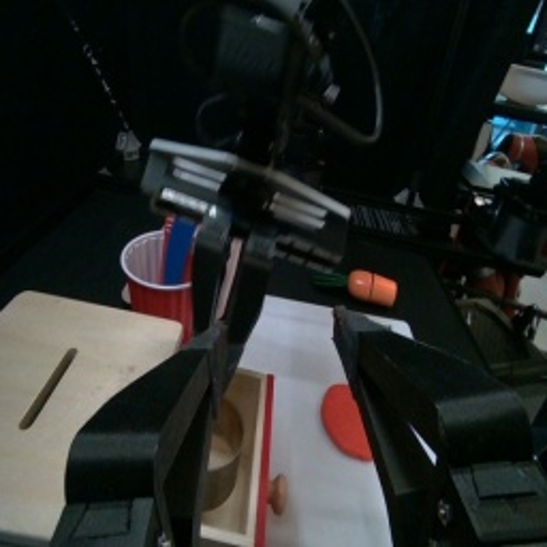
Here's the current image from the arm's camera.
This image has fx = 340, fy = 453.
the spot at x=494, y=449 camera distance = 3 inches
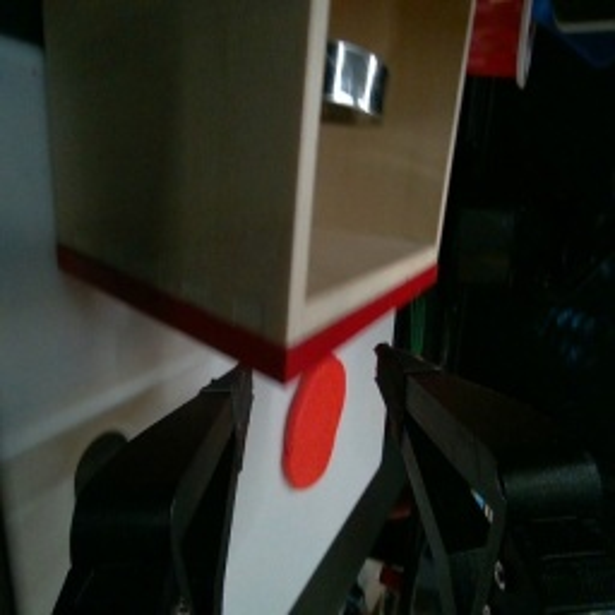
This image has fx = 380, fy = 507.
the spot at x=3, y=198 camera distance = 4 inches
